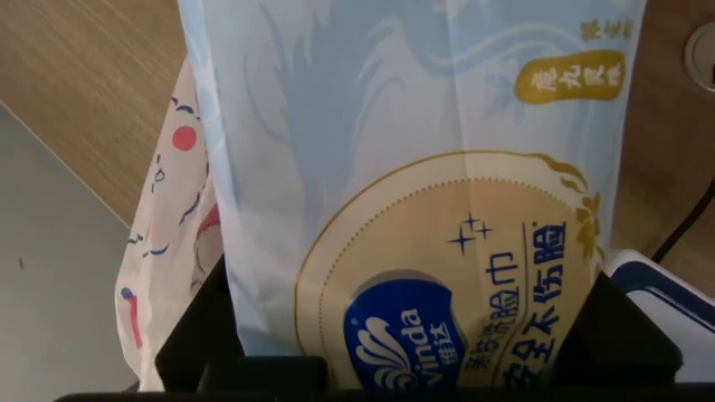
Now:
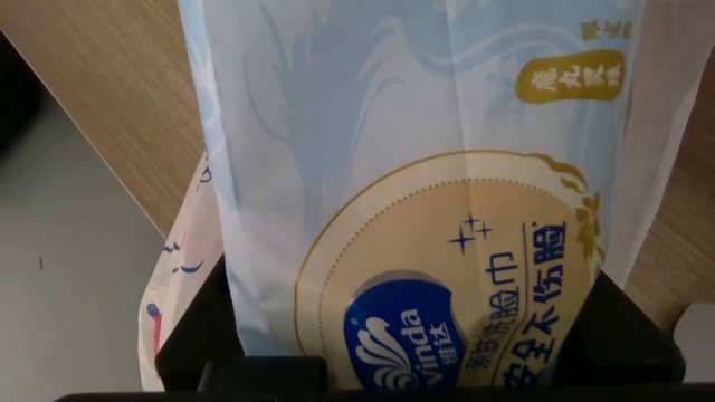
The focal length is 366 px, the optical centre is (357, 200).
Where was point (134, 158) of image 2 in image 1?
[96, 163]
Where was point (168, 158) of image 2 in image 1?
[127, 160]
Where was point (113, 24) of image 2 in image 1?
[56, 35]
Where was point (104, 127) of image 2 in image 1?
[64, 137]
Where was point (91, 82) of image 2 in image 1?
[43, 94]
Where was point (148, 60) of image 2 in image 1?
[96, 70]
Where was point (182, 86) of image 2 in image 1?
[132, 93]
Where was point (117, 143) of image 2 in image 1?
[79, 151]
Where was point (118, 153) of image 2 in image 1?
[81, 160]
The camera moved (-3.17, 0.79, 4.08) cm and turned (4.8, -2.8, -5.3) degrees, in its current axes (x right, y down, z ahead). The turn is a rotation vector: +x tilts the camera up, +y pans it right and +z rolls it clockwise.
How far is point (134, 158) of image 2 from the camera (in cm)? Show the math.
Match in image 1: (96, 163)
Lens distortion: small
With the camera's turn undone = (96, 163) rotated by (-4.8, 2.8, 5.3) degrees = (127, 172)
Parallax in y = 172 - 158 = 14 px
Pixels from centre = 172 - 200 = -28 px
Depth = (focal length · move down - pixels from centre · move ahead) / parallax = (366 · 0.79 - (-28) · 4.08) / 14 = (289.14 - (-114.24)) / 14 = 403.38 / 14 = 28.8 cm
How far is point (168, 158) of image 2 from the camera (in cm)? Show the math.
Match in image 1: (127, 160)
Lens distortion: small
With the camera's turn undone = (127, 160) rotated by (-4.8, 2.8, 5.3) degrees = (156, 172)
Parallax in y = 172 - 158 = 14 px
Pixels from centre = 172 - 200 = -28 px
Depth = (focal length · move down - pixels from centre · move ahead) / parallax = (366 · 0.79 - (-28) · 4.08) / 14 = (289.14 - (-114.24)) / 14 = 403.38 / 14 = 28.8 cm
